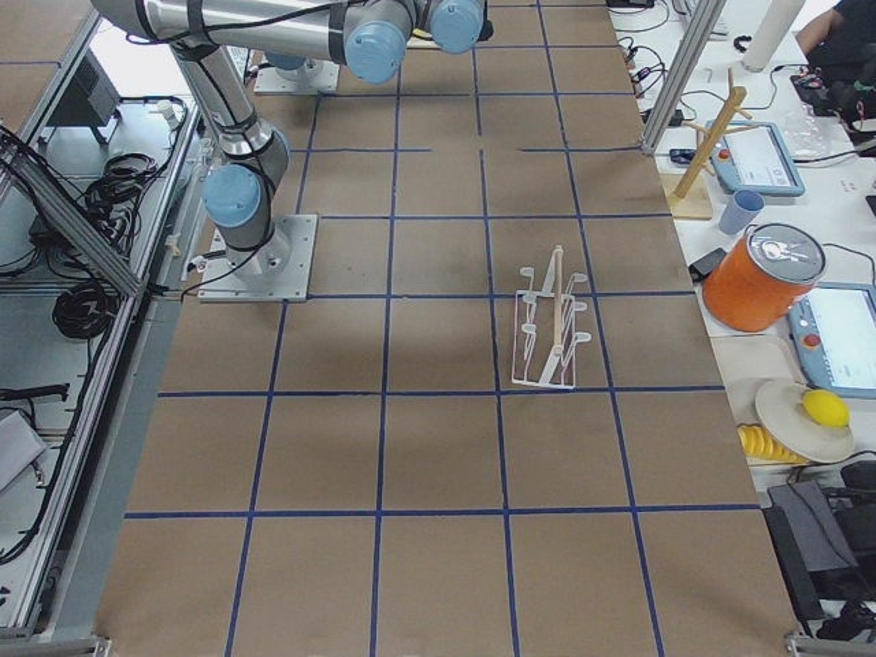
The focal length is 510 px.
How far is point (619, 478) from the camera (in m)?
0.973
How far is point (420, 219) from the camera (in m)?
1.295
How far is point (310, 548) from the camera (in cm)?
91.5
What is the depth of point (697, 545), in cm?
91.1
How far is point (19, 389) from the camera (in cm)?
175.9
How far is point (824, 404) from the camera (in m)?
1.040
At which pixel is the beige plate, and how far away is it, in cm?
(782, 408), 108.6 cm
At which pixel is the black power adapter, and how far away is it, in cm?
(698, 270), 126.0 cm
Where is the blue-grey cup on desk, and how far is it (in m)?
(745, 205), 1.308 m
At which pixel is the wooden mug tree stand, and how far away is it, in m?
(691, 197), 1.407 m
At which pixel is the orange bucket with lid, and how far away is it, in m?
(775, 266), 1.057 m
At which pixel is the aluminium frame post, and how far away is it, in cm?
(698, 33), 111.2 cm
